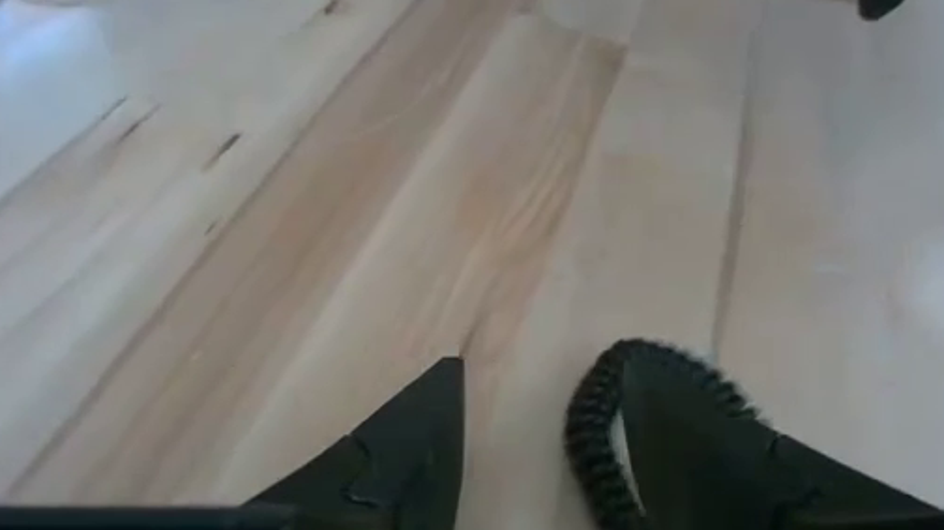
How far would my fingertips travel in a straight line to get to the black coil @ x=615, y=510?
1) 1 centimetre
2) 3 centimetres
2
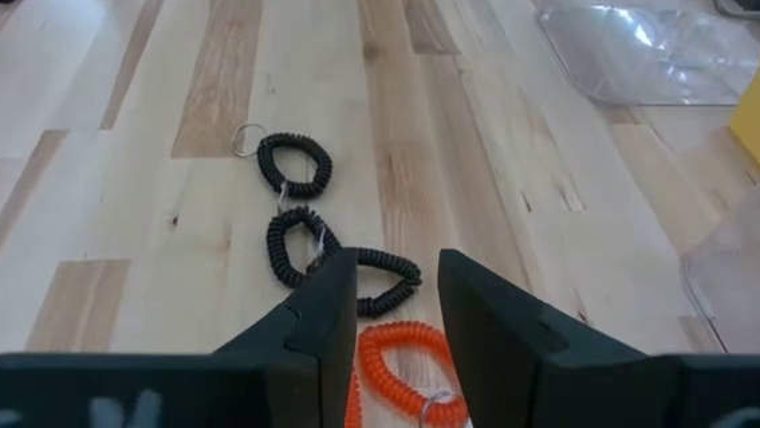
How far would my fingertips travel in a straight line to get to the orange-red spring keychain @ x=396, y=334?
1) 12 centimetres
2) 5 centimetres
1
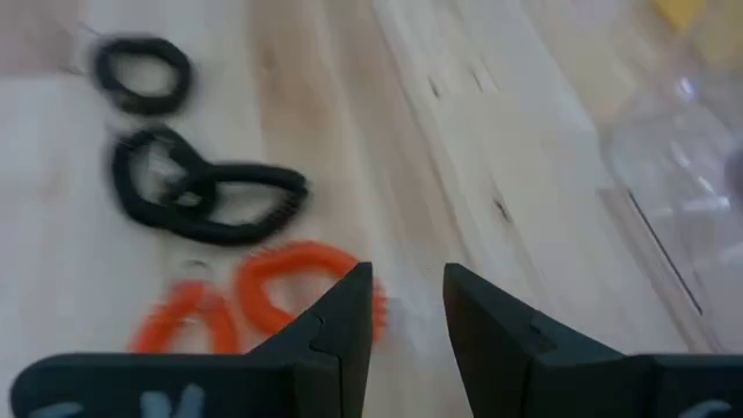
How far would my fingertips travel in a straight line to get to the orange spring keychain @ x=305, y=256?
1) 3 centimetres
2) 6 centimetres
2
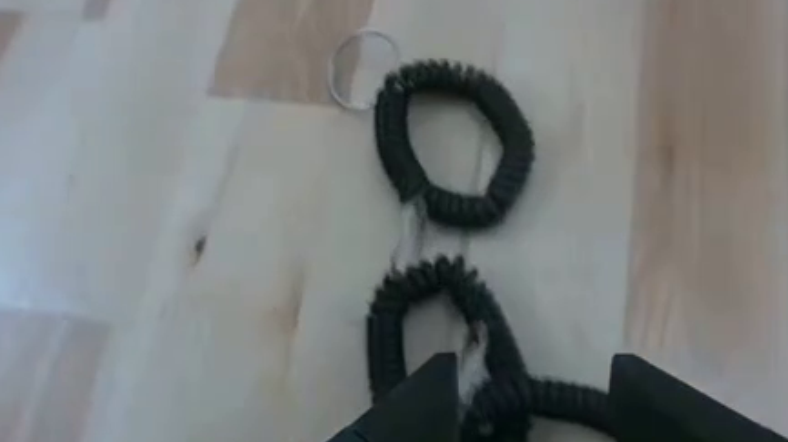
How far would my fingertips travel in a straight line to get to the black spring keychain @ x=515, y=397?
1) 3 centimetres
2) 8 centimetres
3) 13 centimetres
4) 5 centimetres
1
